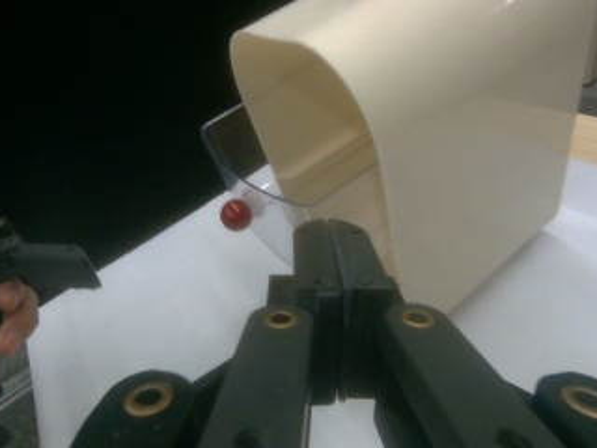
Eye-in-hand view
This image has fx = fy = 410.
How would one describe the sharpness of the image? Somewhat soft and slightly blurry
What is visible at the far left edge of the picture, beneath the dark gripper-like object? Part of a person's hand
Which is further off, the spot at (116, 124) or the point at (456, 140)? spot at (116, 124)
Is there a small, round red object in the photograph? Yes, there is.
